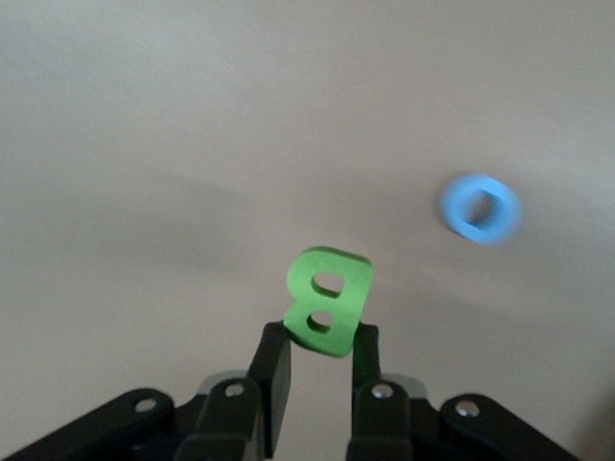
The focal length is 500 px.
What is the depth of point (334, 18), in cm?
23.5
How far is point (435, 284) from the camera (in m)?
0.250
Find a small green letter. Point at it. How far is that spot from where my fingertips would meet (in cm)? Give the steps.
Where the fingertips would meet: pixel (320, 368), depth ≈ 16.4 cm
Small green letter: pixel (331, 338), depth ≈ 15.4 cm
Ahead = object depth − fingertip depth = 15.4 − 16.4 = -1.0 cm
Right of the fingertips ≈ 0.4 cm
Down from the fingertips ≈ -1.3 cm
Total distance = √(ahead² + right² + down²) = √((-1.0)² + 0.4² + (-1.3)²) = 1.7 cm
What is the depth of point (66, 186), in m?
0.239
